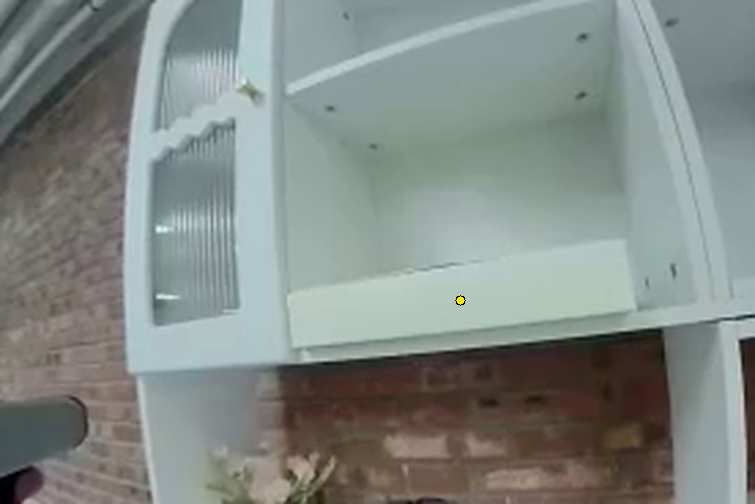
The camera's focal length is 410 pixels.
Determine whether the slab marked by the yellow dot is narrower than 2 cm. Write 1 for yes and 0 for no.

0

